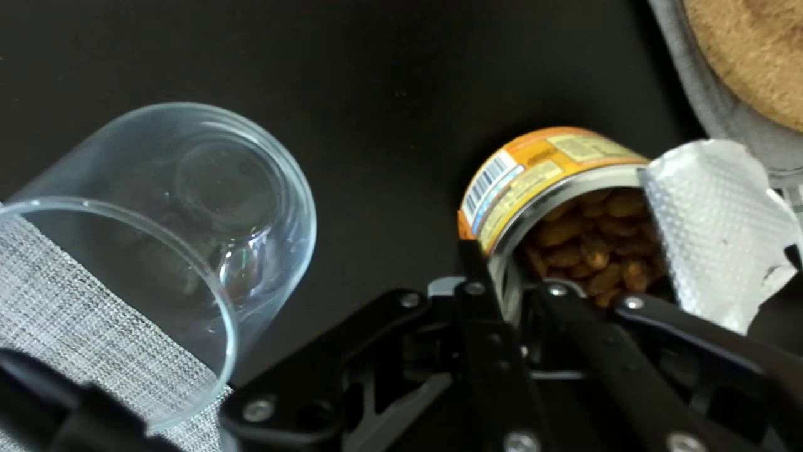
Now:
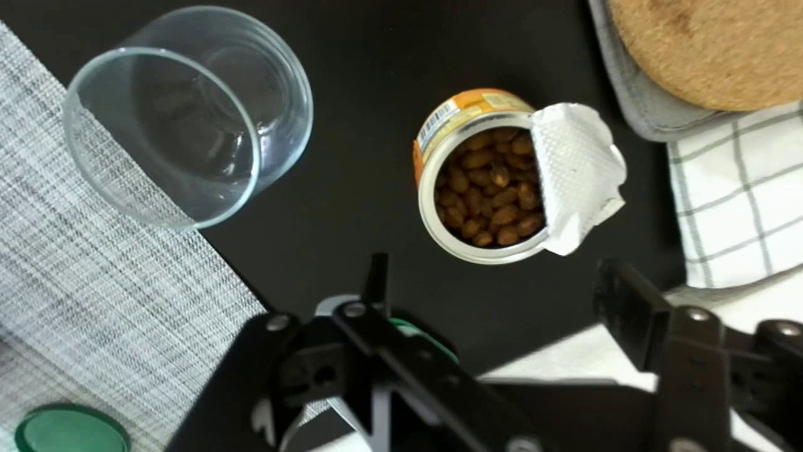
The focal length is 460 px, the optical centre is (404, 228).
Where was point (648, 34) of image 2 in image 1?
[753, 57]
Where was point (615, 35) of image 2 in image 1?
[701, 63]
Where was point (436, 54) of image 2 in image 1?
[465, 117]
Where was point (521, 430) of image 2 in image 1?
on the gripper
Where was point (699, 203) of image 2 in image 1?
out of view
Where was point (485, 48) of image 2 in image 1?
[526, 101]
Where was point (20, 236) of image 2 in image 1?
out of view
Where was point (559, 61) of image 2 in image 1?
[626, 105]
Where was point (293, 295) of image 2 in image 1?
hidden
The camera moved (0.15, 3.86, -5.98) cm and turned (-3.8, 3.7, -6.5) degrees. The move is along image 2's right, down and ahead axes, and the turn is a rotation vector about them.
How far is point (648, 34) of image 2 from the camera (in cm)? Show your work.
In image 1: (753, 57)
Lens distortion: small
Without the rotation = (753, 57) rotated by (3.8, -3.7, 6.5) degrees = (734, 69)
Parallax in x = 734 - 648 = 86 px
Pixels from centre = 734 - 404 = 330 px
Depth = (focal length * move right - pixels from centre * move ahead) / parallax = (460 * 0.15 - 330 * (-5.98)) / 86 = (69 - (-1973.4)) / 86 = 2042.4 / 86 = 23.7 cm
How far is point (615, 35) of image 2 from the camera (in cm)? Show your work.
In image 1: (701, 63)
Lens distortion: small
Without the rotation = (701, 63) rotated by (3.8, -3.7, 6.5) degrees = (685, 68)
Parallax in x = 685 - 615 = 70 px
Pixels from centre = 685 - 404 = 281 px
Depth = (focal length * move right - pixels from centre * move ahead) / parallax = (460 * 0.15 - 281 * (-5.98)) / 70 = (69 - (-1680.38)) / 70 = 1749.38 / 70 = 25.0 cm
